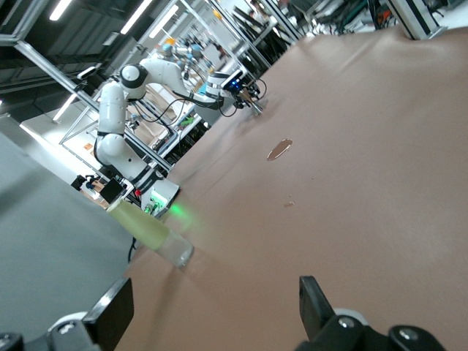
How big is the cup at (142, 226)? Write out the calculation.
Physical size ~ 23.9 cm
Endpoints: (111, 205), (190, 259)
Size in pixels = sqrt((190 - 111)**2 + (259 - 205)**2) = 96 px
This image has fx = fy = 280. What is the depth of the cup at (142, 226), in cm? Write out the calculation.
Distance = focal length * physical size / size in pixels = 280 * 23.9 / 96 = 69.7 cm
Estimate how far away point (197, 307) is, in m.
0.565
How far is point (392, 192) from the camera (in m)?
0.395
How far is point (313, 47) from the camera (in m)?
1.298
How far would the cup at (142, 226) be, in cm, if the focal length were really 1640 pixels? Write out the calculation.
Distance = focal length * physical size / size in pixels = 1640 * 23.9 / 96 = 408.3 cm
